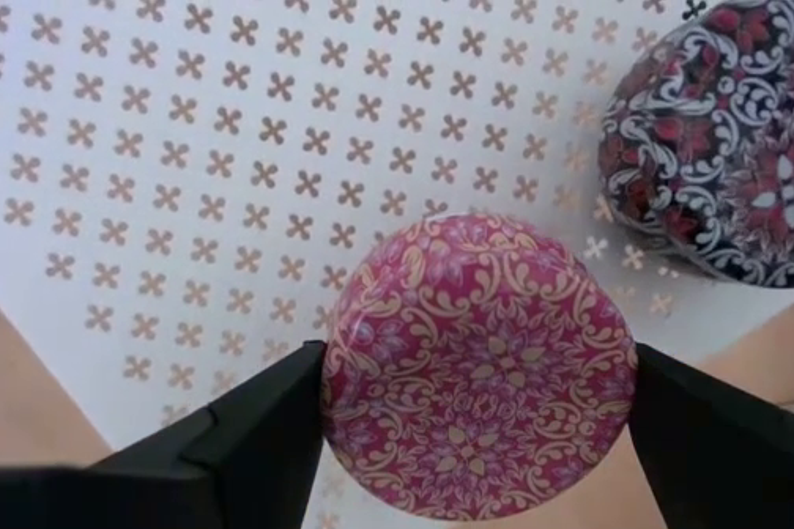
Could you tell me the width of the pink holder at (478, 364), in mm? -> The pink holder at (478, 364): about 55 millimeters.
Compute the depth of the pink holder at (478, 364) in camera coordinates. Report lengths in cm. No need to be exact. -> Estimated at 9 centimeters.
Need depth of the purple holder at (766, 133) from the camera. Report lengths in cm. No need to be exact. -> I'd say 10 centimeters.
